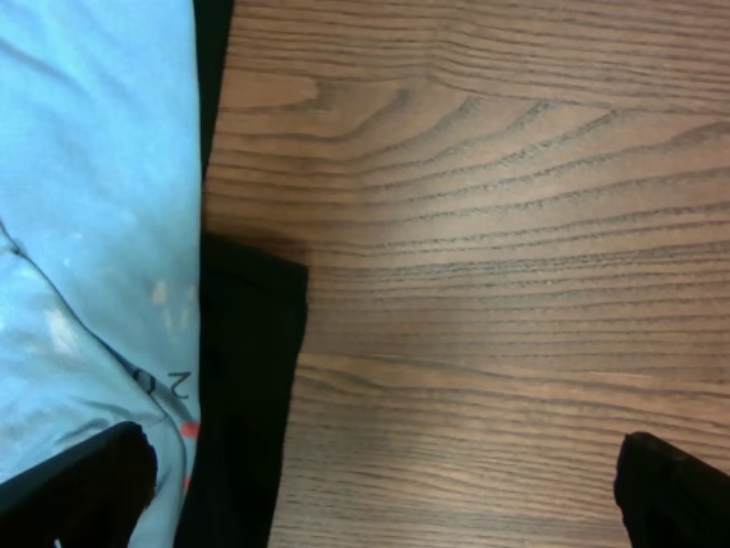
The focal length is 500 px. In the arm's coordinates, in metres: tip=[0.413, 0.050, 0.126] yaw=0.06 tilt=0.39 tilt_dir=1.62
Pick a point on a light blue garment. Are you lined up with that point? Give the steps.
Light blue garment: at (50, 165)
Spot straight below the gripper: (380, 329)
Offset right in the picture: about -0.138 m
Offset up in the picture: about 0.070 m
Picture right, in the arm's axes = (cos(yaw), sin(yaw)) = (cos(0.06), sin(0.06)) = (0.998, 0.060)
Picture up, in the arm's axes = (-sin(yaw), cos(yaw)) = (-0.060, 0.998)
Move = offset right * picture right + offset up * picture up = -0.138 * (0.998, 0.060) + 0.070 * (-0.060, 0.998) = (-0.142, 0.062) m
Goal = tip + move = (0.413, 0.050) + (-0.142, 0.062) = (0.271, 0.112) m
Distance to move = sqrt((-0.142)^2 + 0.062^2) = 0.155 m
Lined up (within 0.02 m)? 0.155 >= 0.02, so no
